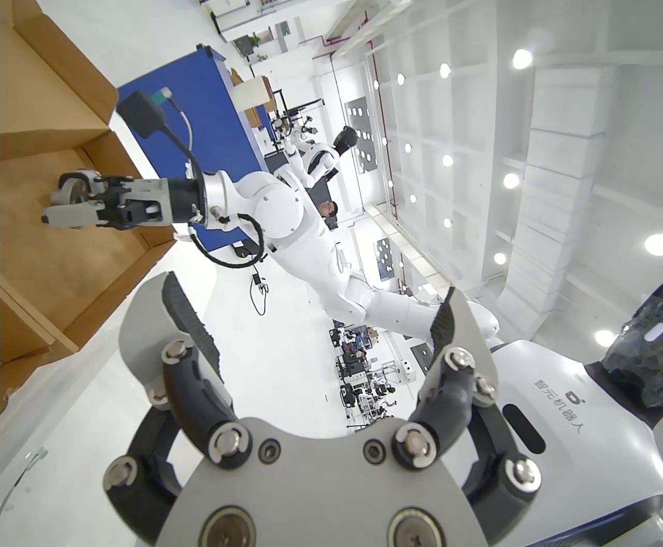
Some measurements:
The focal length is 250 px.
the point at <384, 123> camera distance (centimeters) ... 658
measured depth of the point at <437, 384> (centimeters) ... 8
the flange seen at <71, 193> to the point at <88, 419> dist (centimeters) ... 27
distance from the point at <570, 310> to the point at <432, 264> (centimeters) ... 306
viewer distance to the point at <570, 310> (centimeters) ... 348
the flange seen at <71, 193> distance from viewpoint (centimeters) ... 26
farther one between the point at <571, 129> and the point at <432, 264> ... point at <432, 264>
